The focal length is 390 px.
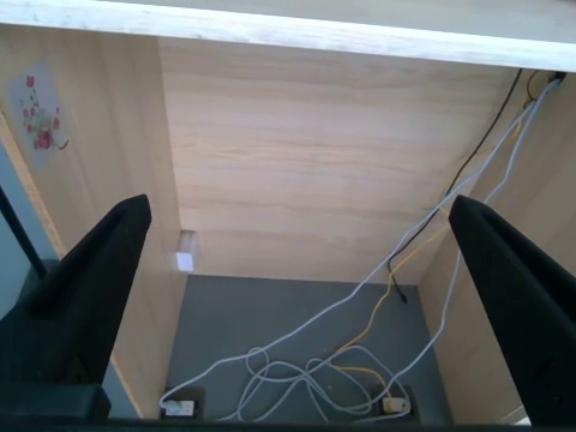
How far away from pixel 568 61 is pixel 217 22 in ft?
0.715

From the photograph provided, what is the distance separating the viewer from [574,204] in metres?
0.734

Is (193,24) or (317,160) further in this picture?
(317,160)

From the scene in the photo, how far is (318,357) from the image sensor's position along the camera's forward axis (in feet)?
3.668

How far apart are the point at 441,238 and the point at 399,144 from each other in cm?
35.8

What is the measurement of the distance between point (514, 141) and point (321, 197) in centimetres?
44.1

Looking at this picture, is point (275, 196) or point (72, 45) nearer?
point (72, 45)

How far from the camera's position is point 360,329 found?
1184 mm

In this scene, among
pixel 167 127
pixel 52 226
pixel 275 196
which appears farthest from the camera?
pixel 275 196

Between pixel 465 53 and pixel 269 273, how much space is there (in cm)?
104.4

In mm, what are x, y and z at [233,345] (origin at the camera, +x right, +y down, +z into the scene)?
(-151, 359, 1117)

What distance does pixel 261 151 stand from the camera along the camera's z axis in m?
0.932

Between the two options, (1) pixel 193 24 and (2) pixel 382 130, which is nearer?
(1) pixel 193 24

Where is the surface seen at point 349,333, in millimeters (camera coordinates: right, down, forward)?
(179, 339, 1173)

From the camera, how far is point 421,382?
43.78 inches

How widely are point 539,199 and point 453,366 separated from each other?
0.503m

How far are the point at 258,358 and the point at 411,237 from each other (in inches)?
21.22

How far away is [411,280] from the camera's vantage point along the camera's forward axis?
1.280 meters

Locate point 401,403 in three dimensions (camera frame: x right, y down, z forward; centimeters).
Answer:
(29.6, 49.1, 106.3)

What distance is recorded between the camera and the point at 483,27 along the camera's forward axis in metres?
0.261

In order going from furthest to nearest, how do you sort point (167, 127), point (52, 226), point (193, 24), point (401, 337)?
point (401, 337) > point (167, 127) > point (52, 226) > point (193, 24)

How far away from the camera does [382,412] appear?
3.472 ft

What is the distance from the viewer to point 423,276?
1261 millimetres
